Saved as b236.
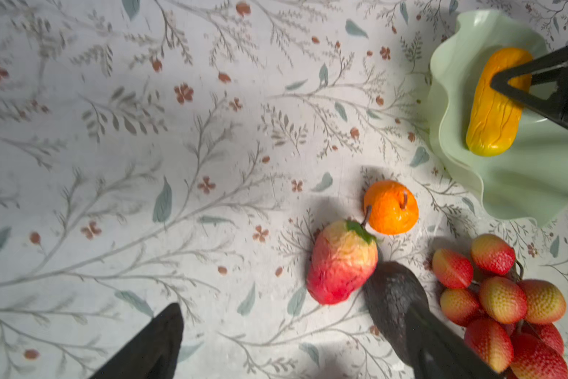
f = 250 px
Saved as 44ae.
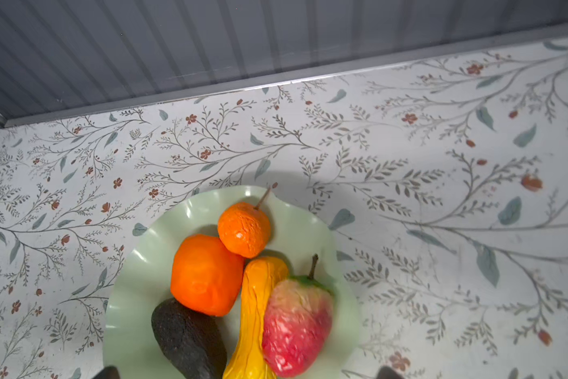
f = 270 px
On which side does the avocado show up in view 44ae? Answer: left
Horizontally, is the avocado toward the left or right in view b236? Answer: right
